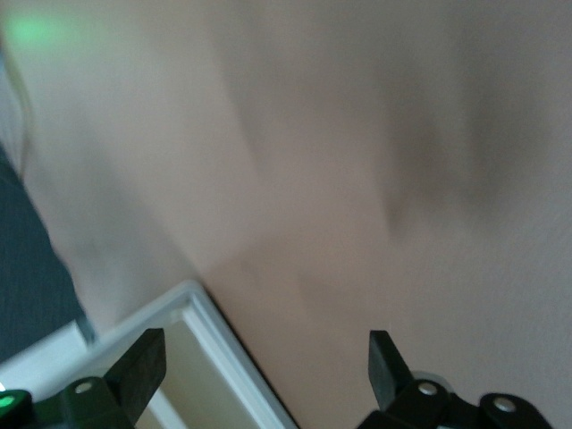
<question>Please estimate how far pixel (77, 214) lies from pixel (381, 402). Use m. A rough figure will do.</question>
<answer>0.49m</answer>
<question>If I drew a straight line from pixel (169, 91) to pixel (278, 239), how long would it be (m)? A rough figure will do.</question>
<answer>0.14m</answer>
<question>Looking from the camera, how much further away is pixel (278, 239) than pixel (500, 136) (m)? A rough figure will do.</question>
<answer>0.11m</answer>
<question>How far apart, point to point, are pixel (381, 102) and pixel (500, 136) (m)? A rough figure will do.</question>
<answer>0.05m</answer>
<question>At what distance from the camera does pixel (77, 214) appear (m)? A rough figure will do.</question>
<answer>0.48m</answer>
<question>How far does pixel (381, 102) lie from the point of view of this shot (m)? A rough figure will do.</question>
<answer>0.17m</answer>
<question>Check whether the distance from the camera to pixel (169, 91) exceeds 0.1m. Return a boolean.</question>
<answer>true</answer>
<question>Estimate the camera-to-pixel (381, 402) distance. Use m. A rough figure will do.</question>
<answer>0.13m</answer>
